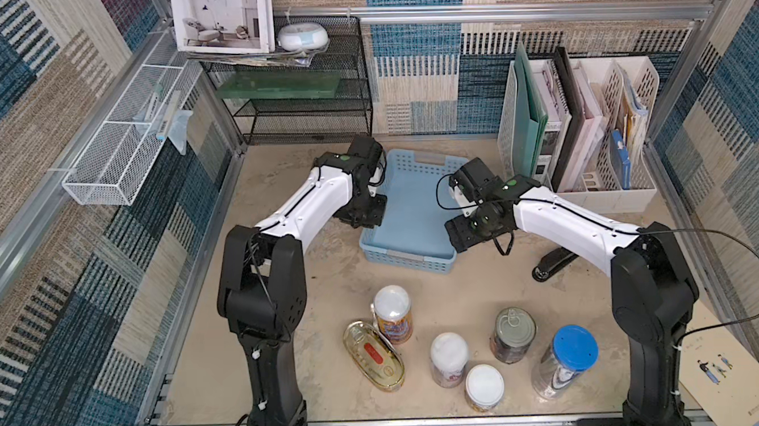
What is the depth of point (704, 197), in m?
1.044
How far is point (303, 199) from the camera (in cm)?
60.3
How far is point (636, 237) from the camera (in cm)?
53.6
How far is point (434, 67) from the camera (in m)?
1.100
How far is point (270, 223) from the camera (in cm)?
55.5
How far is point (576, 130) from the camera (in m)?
0.871
